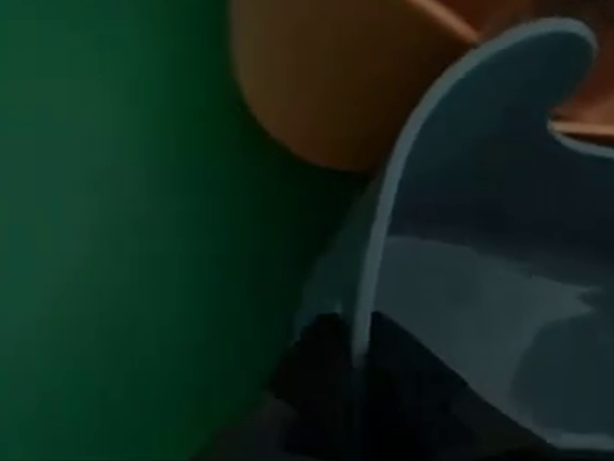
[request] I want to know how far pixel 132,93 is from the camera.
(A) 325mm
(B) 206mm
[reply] B
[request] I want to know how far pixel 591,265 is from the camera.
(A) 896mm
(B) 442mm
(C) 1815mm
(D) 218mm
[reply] D
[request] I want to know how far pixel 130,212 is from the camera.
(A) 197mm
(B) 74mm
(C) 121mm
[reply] A
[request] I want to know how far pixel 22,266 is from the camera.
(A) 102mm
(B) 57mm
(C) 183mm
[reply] C
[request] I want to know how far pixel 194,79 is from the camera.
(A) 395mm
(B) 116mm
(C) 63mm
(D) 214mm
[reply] D
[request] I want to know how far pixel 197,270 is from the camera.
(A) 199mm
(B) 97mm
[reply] A
